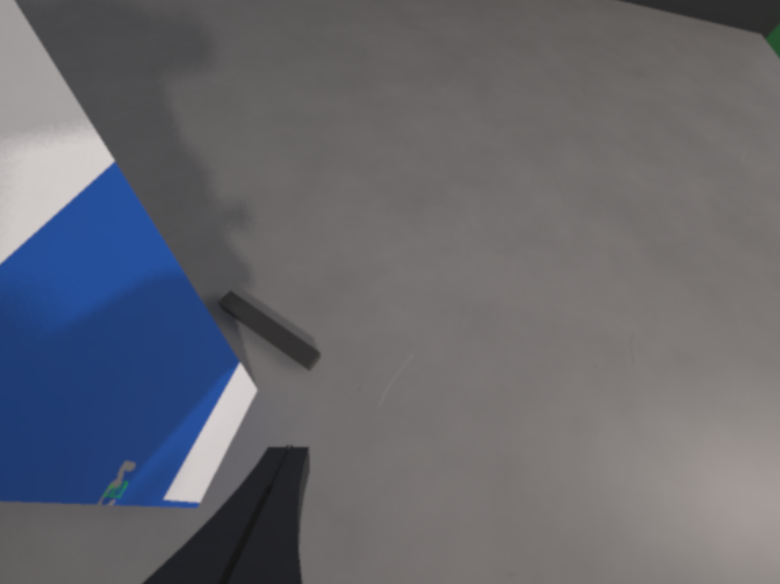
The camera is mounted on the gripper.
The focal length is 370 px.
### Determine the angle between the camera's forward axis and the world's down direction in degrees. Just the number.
31

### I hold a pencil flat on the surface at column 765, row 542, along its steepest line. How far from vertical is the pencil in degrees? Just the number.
90

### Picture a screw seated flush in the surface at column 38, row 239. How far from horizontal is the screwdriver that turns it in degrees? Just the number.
0

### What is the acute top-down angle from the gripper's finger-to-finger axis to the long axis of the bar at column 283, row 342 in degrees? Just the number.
33

